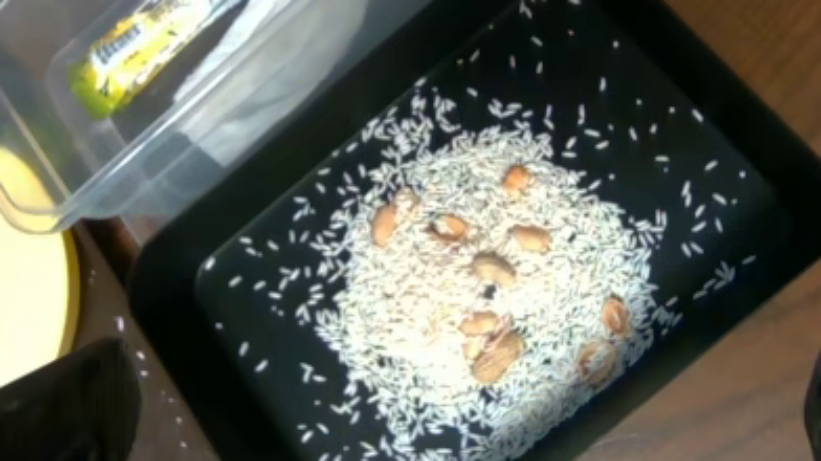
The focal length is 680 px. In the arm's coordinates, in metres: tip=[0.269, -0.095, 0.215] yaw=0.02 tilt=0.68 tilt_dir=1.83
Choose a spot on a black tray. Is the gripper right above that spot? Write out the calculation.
Black tray: pixel (549, 7)
Where the gripper would land: (556, 337)
Gap right in the picture ≈ -0.001 m
Gap up in the picture ≈ 0.159 m
Picture right, in the arm's axes = (cos(yaw), sin(yaw)) = (cos(0.02), sin(0.02)) = (1.000, 0.020)
Picture up, in the arm's axes = (-sin(yaw), cos(yaw)) = (-0.020, 1.000)
Move = gap right × picture right + gap up × picture up = -0.001 × (1.000, 0.020) + 0.159 × (-0.020, 1.000) = (-0.004, 0.159) m
Target = tip + move = (0.269, -0.095) + (-0.004, 0.159) = (0.265, 0.064) m
Distance to move = √((-0.004)² + 0.159²) = 0.159 m
Lined up (within 0.02 m)? 0.159 ≥ 0.02, so no
